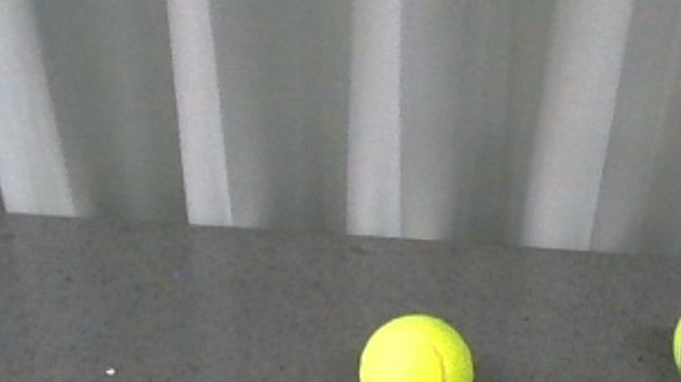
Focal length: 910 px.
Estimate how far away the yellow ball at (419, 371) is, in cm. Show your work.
Real span ≈ 6.5 cm
Opposite edges: (360, 371), (471, 371)
Apparent span = 471 - 360 = 111 px
Distance = focal length · real span / apparent span = 910 · 6.5 / 111 = 53.3 cm
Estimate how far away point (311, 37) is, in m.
0.685
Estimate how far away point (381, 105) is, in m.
0.695
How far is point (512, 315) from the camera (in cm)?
66.1
